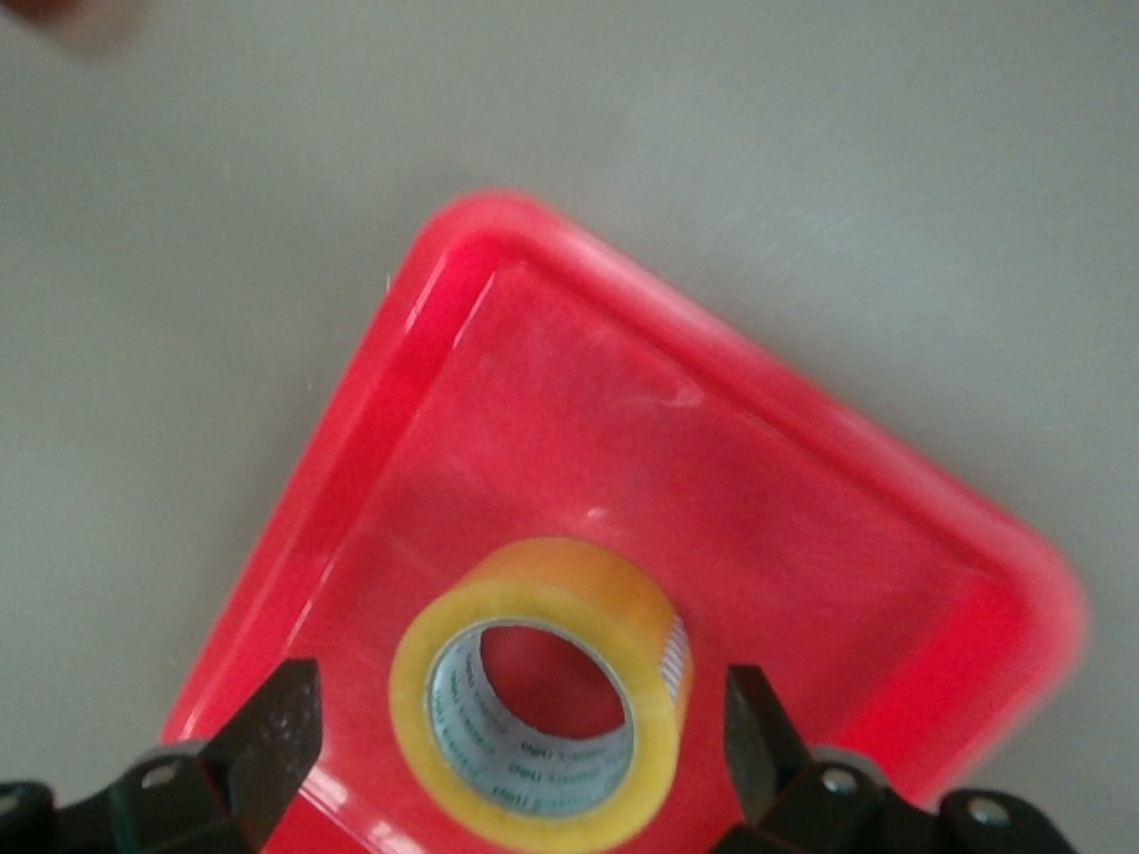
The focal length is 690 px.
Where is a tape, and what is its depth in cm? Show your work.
Pixel: (531, 790)
Opposite edges: (392, 667), (683, 719)
Size in pixels = sqrt((683 - 392)**2 + (719 - 667)**2) = 296 px
True size ~ 11.0 cm
Distance = focal length * true size / size in pixels = 690 * 11.0 / 296 = 25.6 cm
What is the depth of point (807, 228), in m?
0.243
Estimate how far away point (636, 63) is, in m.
0.249
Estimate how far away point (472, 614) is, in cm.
24.6
